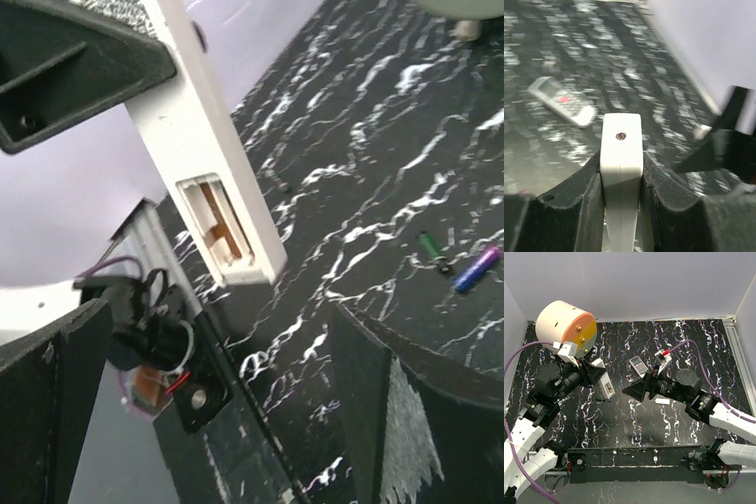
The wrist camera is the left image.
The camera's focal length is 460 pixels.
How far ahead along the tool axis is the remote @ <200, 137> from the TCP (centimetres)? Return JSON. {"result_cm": 7.3}
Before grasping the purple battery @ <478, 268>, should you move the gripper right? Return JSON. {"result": true}
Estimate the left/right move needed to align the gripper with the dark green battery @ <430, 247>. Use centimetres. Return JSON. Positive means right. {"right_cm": 17.3}
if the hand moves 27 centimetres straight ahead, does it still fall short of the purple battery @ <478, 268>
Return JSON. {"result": false}
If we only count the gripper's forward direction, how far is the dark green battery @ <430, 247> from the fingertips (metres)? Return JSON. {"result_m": 0.172}
